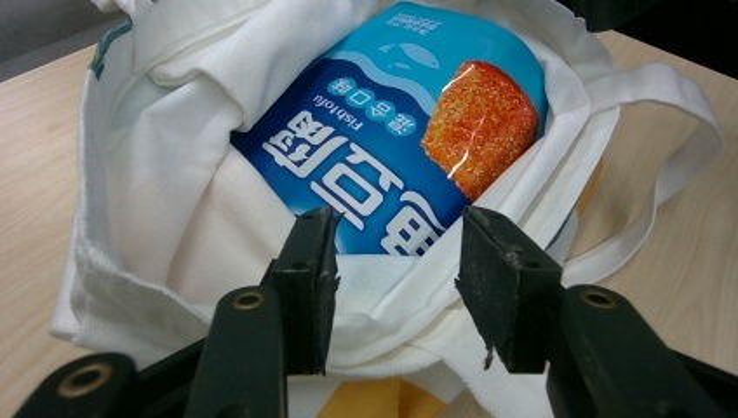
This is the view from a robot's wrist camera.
Prompt: distance from camera to pixel <672, 91>? I need it in meters. No need to be exact.
Response: 0.20 m

Prompt: between pixel <437, 68> and pixel <166, 333> which is further from camera
Response: pixel <437, 68>

Prompt: Tell me the distance from the camera to pixel <442, 171>. I need it in meters. No need to be exact.
Response: 0.20 m

Prompt: How far off is pixel <406, 354> from whoever took this picture? I need it in meters. No need to be exact.
Response: 0.12 m

